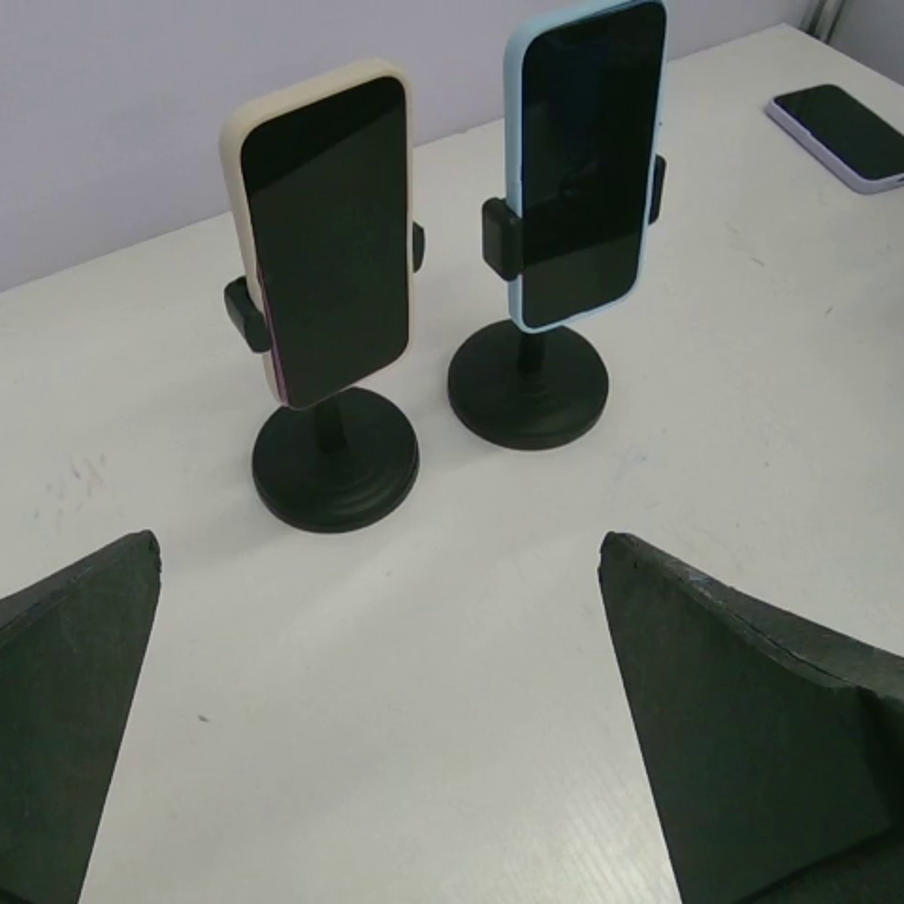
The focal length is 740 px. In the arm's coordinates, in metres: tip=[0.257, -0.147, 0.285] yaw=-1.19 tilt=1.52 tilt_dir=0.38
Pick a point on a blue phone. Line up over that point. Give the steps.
Blue phone: at (584, 64)
Where the gripper would land: (430, 818)
Gap right in the image: about 0.083 m
Gap up in the image: about 0.238 m
Image right, in the arm's axes = (cos(yaw), sin(yaw)) = (cos(-1.19), sin(-1.19)) = (0.372, -0.928)
Image up, in the arm's axes = (-sin(yaw), cos(yaw)) = (0.928, 0.372)
Move = gap right * image right + gap up * image up = 0.083 * (0.372, -0.928) + 0.238 * (0.928, 0.372) = (0.252, 0.012) m
Goal = tip + move = (0.257, -0.147) + (0.252, 0.012) = (0.509, -0.135) m
Distance to move = sqrt(0.252^2 + 0.012^2) = 0.252 m
Lined up before moving (within 0.02 m)? 0.252 >= 0.02, so no
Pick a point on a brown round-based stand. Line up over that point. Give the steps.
Brown round-based stand: at (526, 390)
Where the gripper would land: (430, 818)
Gap right in the image: about 0.075 m
Gap up in the image: about 0.264 m
Image right, in the arm's axes = (cos(yaw), sin(yaw)) = (cos(-1.19), sin(-1.19)) = (0.372, -0.928)
Image up, in the arm's axes = (-sin(yaw), cos(yaw)) = (0.928, 0.372)
Move = gap right * image right + gap up * image up = 0.075 * (0.372, -0.928) + 0.264 * (0.928, 0.372) = (0.273, 0.029) m
Goal = tip + move = (0.257, -0.147) + (0.273, 0.029) = (0.530, -0.118) m
Distance to move = sqrt(0.273^2 + 0.029^2) = 0.275 m
Lined up before moving (within 0.02 m)? 0.275 >= 0.02, so no
